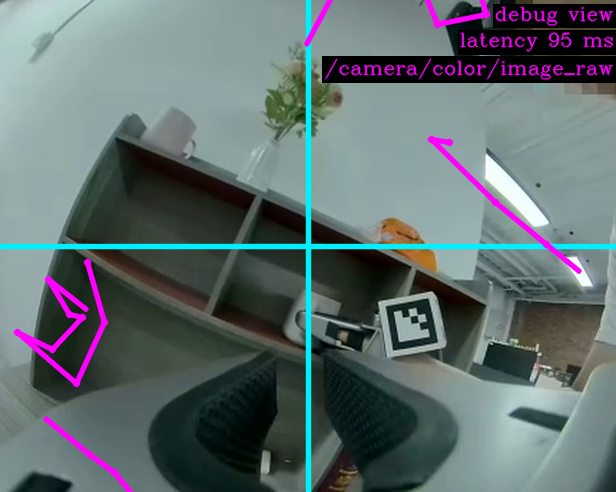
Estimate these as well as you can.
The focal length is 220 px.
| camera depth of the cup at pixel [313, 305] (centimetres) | 36.7 |
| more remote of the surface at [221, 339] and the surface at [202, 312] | surface at [221, 339] |
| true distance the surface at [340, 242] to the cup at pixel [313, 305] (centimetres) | 13.6 |
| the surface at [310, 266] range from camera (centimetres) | 47.9 |
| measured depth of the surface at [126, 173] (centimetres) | 36.0 |
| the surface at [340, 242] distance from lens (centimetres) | 42.5 |
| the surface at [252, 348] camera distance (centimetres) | 41.9 |
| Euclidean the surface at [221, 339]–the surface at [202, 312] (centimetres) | 14.6 |
